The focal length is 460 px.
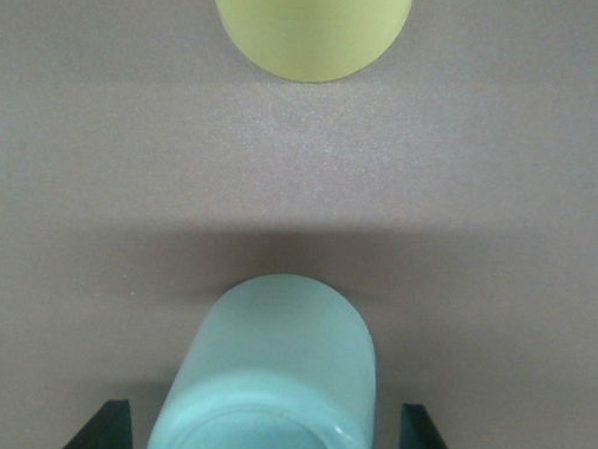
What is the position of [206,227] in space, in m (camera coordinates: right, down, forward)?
(-0.038, 0.001, 0.186)

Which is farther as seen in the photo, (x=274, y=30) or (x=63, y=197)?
(x=63, y=197)

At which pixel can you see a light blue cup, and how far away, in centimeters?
(262, 407), 10.3 centimeters

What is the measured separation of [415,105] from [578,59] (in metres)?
0.063

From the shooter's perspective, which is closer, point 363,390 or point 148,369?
point 363,390

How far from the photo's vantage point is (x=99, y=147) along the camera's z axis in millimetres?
186

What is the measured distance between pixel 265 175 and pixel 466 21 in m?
0.096

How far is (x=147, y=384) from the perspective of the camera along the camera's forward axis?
0.627ft

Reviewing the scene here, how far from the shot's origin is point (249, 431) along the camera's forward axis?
103 millimetres

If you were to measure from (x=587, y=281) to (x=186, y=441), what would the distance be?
163 mm

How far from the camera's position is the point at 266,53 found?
167 mm

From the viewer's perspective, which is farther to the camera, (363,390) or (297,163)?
(297,163)

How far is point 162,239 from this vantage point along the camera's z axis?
18.7cm

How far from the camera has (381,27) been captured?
15.4cm

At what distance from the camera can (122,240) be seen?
18.8 centimetres

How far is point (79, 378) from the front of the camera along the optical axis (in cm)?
19.2

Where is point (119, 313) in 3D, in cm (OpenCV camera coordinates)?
(-7.5, 3.7, 19.0)

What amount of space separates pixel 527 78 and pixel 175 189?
0.472 feet
